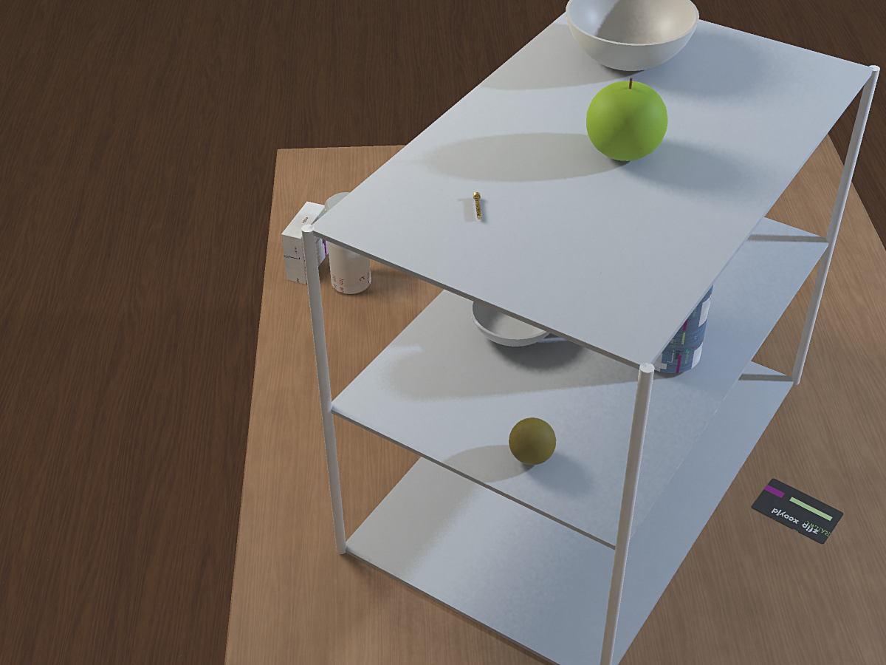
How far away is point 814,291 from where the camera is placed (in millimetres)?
1412

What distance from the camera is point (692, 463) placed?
140.9cm

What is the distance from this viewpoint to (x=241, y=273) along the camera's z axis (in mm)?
2812

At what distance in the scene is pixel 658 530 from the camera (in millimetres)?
1337

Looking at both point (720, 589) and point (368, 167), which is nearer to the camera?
point (720, 589)

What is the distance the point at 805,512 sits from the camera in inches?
53.54

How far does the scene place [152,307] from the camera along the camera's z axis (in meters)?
2.73

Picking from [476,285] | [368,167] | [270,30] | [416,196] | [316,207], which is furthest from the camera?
[270,30]

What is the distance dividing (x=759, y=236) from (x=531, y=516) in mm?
399

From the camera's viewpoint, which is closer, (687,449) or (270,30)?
(687,449)

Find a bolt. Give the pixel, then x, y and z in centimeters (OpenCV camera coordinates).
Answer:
(478, 205), at (3.0, -10.8, 105.1)

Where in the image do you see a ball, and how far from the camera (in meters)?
(532, 441), 1.096 meters

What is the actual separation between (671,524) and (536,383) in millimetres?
265

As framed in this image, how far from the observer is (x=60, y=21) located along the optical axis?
3.70 m

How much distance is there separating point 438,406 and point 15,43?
287.4 cm

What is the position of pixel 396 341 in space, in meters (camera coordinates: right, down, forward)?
(-0.047, 0.009, 1.249)

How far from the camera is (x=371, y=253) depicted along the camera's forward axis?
101.2 centimetres

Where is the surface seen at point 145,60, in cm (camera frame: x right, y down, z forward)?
(-85.0, -77.6, 352.6)

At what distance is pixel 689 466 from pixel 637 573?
166 millimetres
